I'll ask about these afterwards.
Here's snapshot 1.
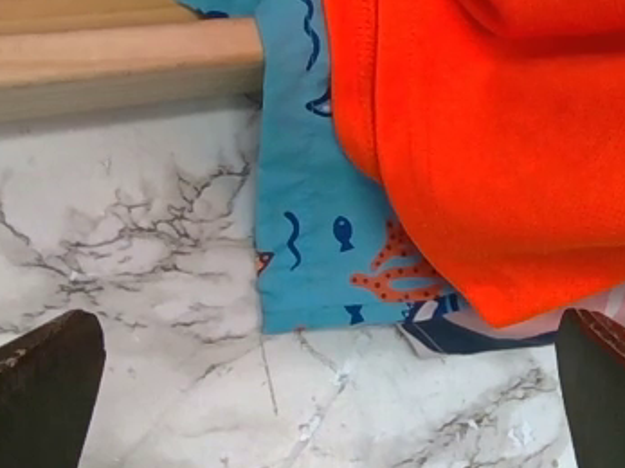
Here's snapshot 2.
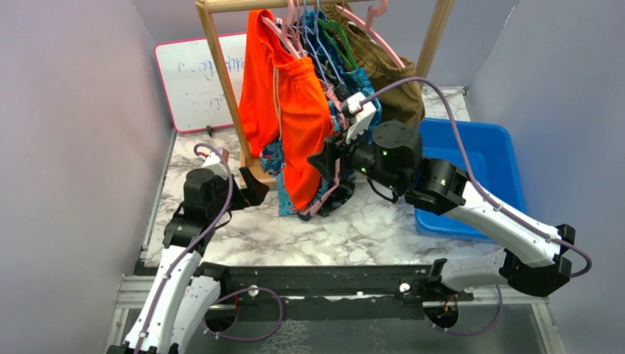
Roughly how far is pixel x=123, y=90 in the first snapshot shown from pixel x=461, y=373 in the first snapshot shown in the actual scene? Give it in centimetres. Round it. 20 centimeters
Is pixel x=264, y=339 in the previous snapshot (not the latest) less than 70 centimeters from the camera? Yes
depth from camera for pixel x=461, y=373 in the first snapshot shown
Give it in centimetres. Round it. 36 centimeters
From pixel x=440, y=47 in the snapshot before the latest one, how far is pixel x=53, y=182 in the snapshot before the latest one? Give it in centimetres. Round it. 15 centimeters
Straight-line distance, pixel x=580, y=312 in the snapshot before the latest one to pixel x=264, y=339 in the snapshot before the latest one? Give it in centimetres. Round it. 20 centimeters
